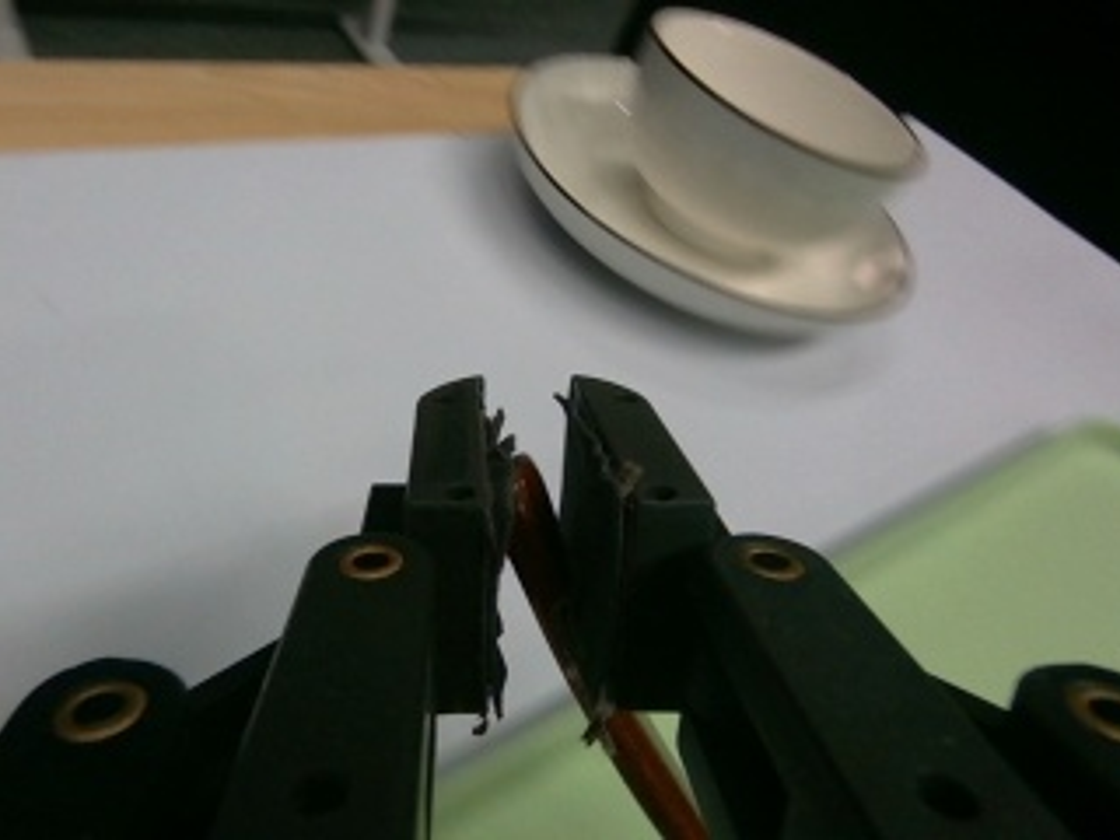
left or right: which way must the cup @ (778,152) shift to be centred horizontally in the frame?
left
I need to know whether the cup @ (778,152) is narrow enough for fingers that open to 4.5 centimetres. Is it?
no
How should the cup @ (778,152) be displaced, using the camera's left/right, up/down and forward/back directions, so that it sits where the saucer @ (834,285) is? Answer in cm. Positive means right and up and forward.
(4.7, -3.5, 5.6)
